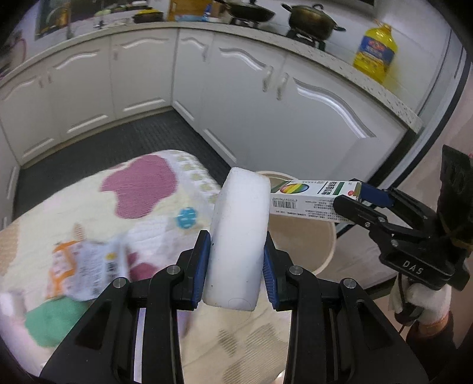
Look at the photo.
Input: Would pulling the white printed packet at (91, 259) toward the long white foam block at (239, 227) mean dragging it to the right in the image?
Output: Yes.
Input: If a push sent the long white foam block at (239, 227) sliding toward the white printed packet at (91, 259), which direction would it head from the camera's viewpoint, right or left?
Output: Left.
